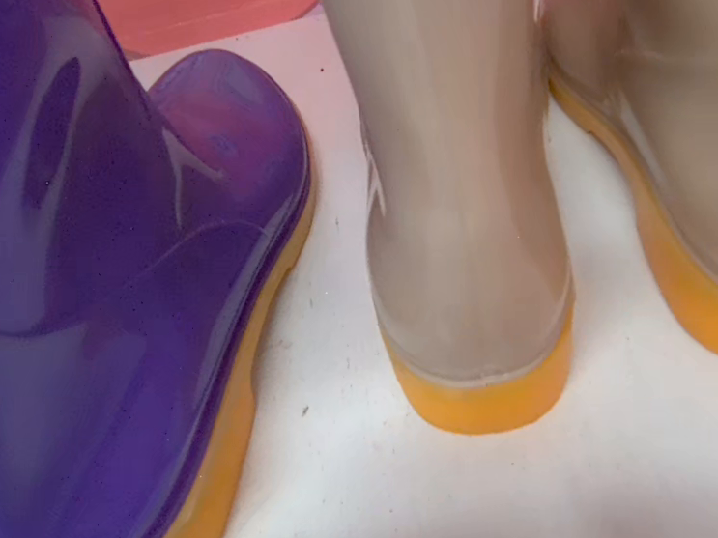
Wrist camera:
**Question:** Depth check: is pixel (x=444, y=259) in front of pixel (x=210, y=371) from the camera's point of view? (yes/no)
**Answer:** Yes.

**Question:** Between pixel (x=444, y=259) and pixel (x=210, y=371), how far is it? Measure in inches.
**Answer:** 3.2

**Question:** please estimate depth for pixel (x=397, y=215)
Measure in inches.
**Answer:** 5.9

**Question:** Taking depth into account, what's the distance between pixel (x=139, y=346) and pixel (x=397, y=215)? Measure in inches.
**Answer:** 2.9

**Question:** Estimate how far pixel (x=535, y=258) lies from pixel (x=337, y=426) in the physical scene. Measure in inches.
**Answer:** 3.6

